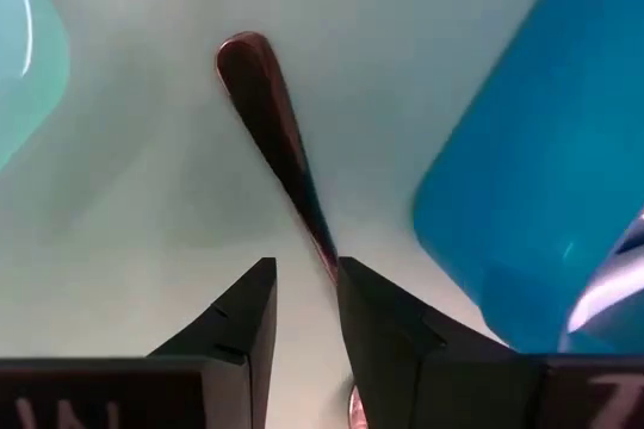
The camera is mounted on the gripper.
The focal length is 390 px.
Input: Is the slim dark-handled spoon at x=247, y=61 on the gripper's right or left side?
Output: left
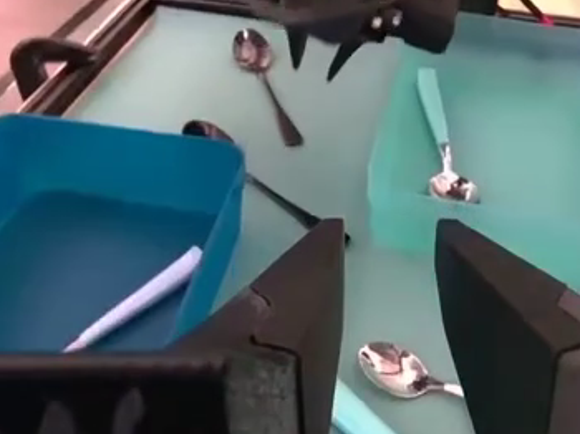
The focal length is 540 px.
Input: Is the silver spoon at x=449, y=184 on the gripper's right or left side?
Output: right
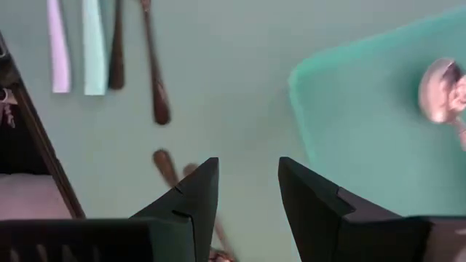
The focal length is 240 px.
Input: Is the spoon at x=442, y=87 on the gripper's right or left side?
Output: right
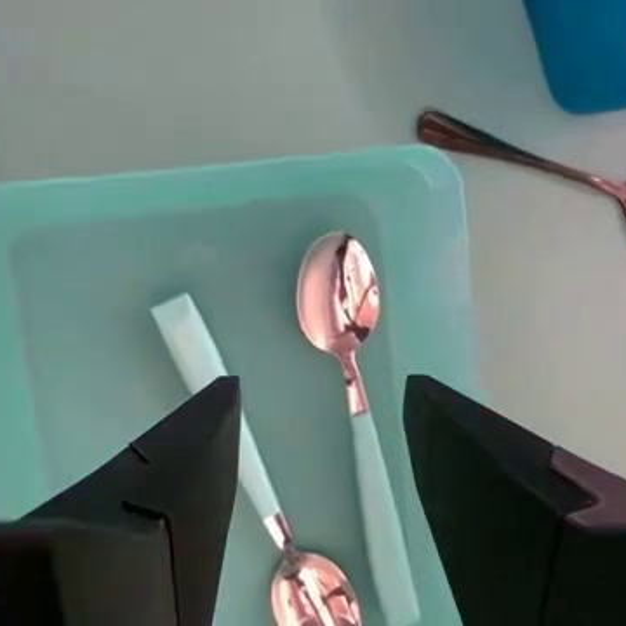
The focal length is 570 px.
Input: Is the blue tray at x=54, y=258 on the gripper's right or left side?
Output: left
